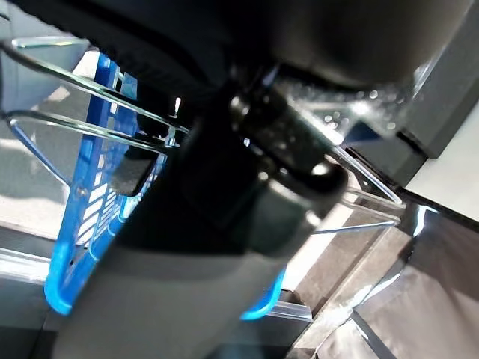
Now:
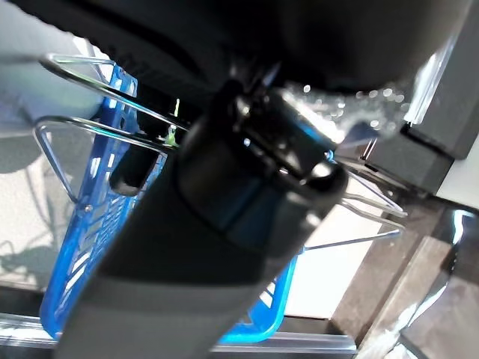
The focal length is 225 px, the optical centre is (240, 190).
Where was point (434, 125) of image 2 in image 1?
[414, 120]
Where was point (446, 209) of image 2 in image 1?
[412, 202]
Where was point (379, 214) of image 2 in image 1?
[352, 201]
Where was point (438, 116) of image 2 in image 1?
[419, 112]
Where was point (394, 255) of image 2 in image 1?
[359, 239]
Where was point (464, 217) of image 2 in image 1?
[427, 211]
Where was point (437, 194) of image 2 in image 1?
[406, 187]
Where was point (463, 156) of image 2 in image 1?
[436, 155]
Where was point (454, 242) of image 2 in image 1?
[414, 235]
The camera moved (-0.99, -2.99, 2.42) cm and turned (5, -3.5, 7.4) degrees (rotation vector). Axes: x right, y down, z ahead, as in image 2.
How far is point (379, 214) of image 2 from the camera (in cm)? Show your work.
Match in image 1: (352, 201)
Lens distortion: small
With the camera's turn undone = (352, 201) rotated by (-5, 3.5, -7.4) degrees = (372, 205)
Disparity in y = 205 - 214 = -9 px, too small to triangulate
Depth ≈ 83.6 cm
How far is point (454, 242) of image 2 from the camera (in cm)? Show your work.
Match in image 1: (414, 235)
Lens distortion: small
With the camera's turn undone = (414, 235) rotated by (-5, 3.5, -7.4) degrees = (447, 233)
Disparity in y = 233 - 242 = -9 px, too small to triangulate
Depth ≈ 77.0 cm
